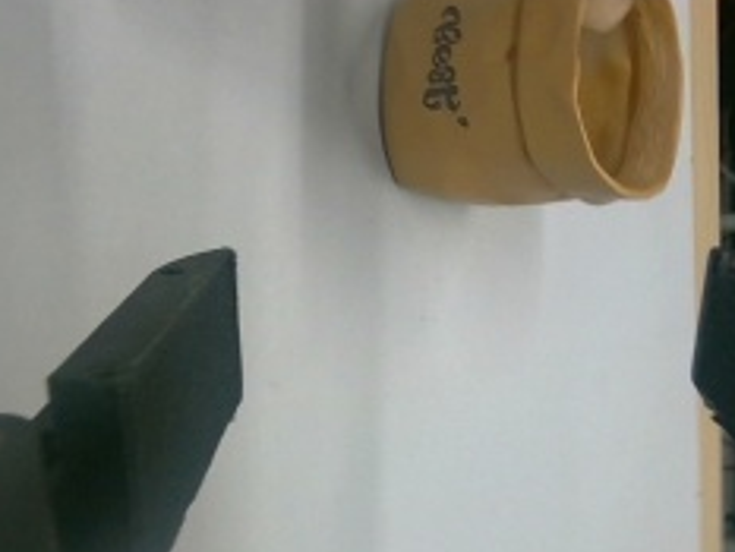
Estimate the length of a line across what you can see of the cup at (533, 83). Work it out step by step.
Real size ≈ 9.8 cm
Endpoints: (380, 83), (679, 83)
Size in pixels = 679 - 380 = 299 px
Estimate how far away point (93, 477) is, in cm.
6.5
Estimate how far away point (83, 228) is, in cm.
16.4
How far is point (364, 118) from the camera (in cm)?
22.7
